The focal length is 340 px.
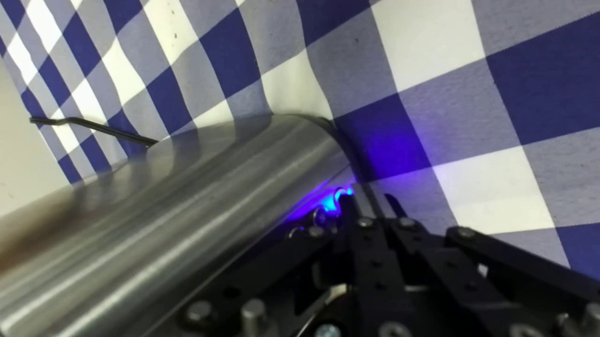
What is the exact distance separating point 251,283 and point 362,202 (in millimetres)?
70

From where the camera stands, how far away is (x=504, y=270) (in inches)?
4.21

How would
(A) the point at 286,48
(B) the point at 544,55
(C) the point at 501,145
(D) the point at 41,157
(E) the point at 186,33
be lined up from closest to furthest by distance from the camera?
(B) the point at 544,55 < (C) the point at 501,145 < (A) the point at 286,48 < (E) the point at 186,33 < (D) the point at 41,157

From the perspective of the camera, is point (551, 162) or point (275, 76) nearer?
point (551, 162)

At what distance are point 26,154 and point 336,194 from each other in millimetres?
521

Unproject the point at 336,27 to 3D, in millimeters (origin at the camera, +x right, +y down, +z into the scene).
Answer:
(20, -78, 188)

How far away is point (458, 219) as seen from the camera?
0.194 m

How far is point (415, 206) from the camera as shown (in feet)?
0.674

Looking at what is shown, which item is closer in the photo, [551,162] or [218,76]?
[551,162]

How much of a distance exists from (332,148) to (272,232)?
5.8 cm

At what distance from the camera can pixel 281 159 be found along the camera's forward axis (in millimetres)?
166

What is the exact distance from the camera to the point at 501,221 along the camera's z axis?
182 mm

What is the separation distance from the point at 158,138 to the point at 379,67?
219mm

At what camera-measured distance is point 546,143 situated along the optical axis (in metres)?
0.158

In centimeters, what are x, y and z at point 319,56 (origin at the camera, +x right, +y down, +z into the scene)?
(1.1, -6.6, 20.0)

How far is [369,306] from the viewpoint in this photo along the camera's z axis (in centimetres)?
7.6

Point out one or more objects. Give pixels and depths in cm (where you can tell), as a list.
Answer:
- black cord [101, 128]
- checked cloth [436, 42]: 16.5 cm
- violet glow [393, 149]: 19.9 cm
- blue light [329, 203]

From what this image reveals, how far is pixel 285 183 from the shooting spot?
15.9cm
